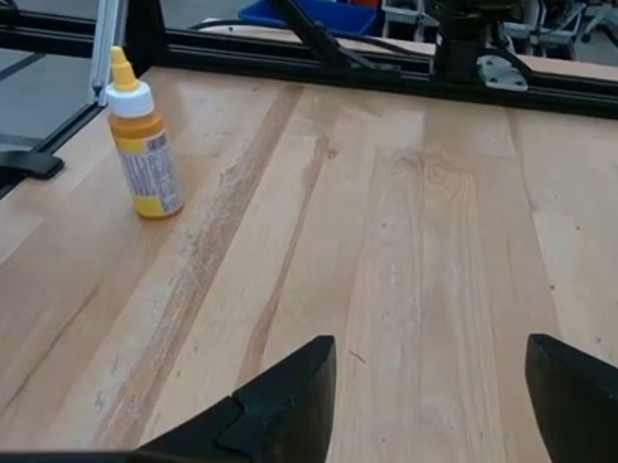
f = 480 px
Judging by the image, how wide do you think the small yellow bottle is?
Options: 0.6 in | 0.2 in | 0.3 in | 1.3 in

1.3 in

how big is the small yellow bottle lengthwise
Options: 21.4 in | 9.9 in | 4.6 in | 46.1 in

4.6 in

Checking: how far is the small yellow bottle from my camera right now?
Options: 7.1 in | 12.4 in

12.4 in

